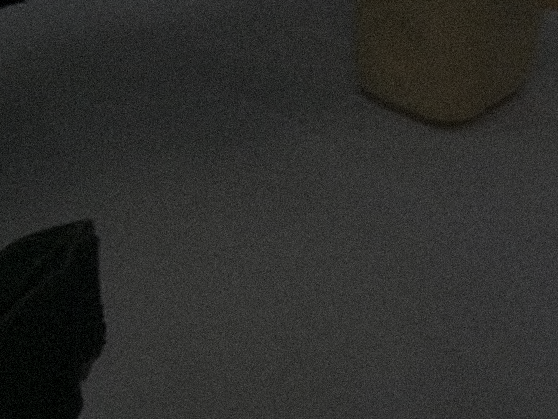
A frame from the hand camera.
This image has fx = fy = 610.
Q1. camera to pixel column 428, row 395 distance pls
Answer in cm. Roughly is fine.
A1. 20 centimetres

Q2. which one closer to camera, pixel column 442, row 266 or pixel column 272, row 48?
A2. pixel column 442, row 266

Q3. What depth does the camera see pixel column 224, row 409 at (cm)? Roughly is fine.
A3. 20 centimetres

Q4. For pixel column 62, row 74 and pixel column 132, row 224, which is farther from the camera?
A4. pixel column 62, row 74

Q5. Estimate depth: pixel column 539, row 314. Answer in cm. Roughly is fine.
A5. 22 centimetres

